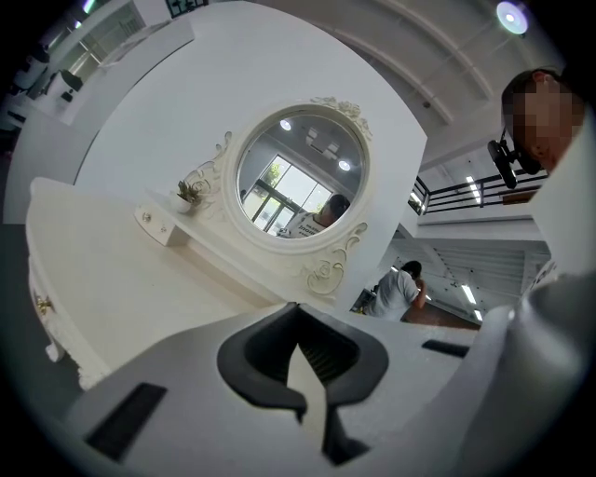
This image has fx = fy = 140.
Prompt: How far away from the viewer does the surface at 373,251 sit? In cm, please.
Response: 52.7

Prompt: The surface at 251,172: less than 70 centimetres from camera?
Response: Yes

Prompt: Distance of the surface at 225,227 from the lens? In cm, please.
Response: 42.8

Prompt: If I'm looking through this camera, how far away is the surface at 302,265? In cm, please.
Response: 45.8

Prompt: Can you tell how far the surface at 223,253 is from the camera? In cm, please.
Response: 32.9

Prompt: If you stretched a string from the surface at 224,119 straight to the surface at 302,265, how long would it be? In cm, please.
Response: 61.0

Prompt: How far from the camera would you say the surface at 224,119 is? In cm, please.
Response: 40.2

